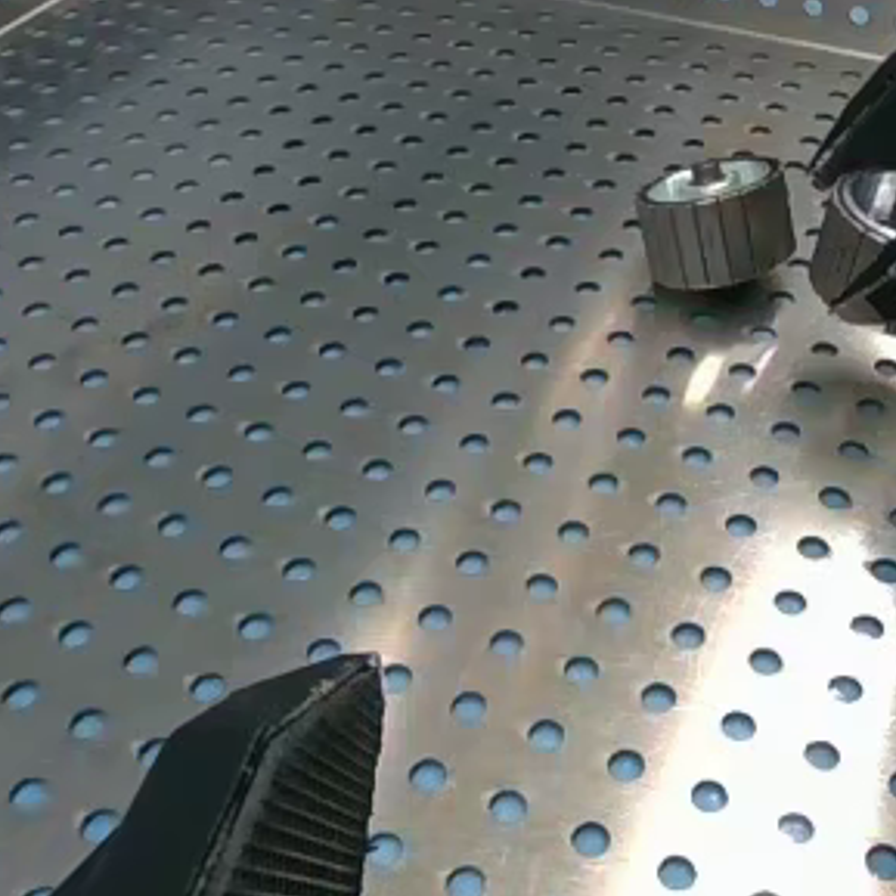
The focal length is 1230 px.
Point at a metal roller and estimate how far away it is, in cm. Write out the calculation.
Location: (717, 212)
Endpoints: (646, 238), (788, 208)
Apparent span = √((788 - 646)² + (238 - 208)²) = 145 px
Real span ≈ 3.3 cm
Depth = focal length × real span / apparent span = 1230 × 3.3 / 145 = 28.0 cm
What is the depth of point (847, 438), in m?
0.26
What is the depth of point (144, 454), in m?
0.25
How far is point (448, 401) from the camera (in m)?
0.27
